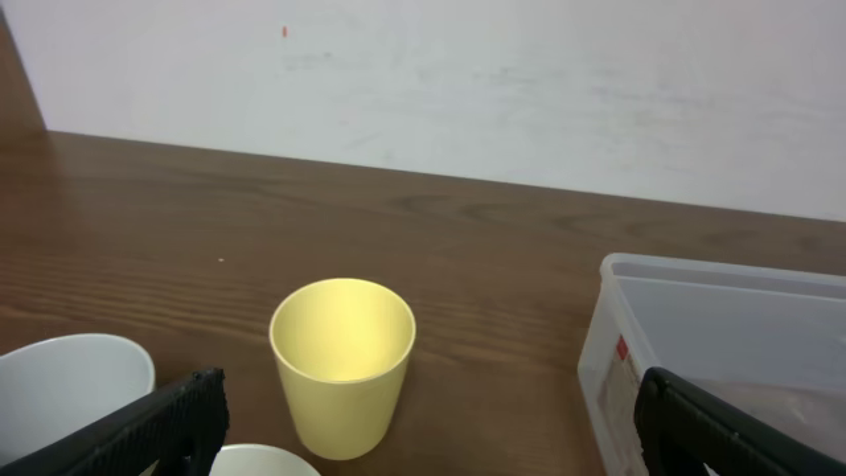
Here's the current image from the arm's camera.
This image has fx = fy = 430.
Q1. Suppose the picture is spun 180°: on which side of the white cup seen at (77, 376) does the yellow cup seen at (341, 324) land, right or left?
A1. left

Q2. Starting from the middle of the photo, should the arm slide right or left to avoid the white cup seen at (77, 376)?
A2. right

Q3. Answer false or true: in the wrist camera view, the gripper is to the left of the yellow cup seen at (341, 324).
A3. false

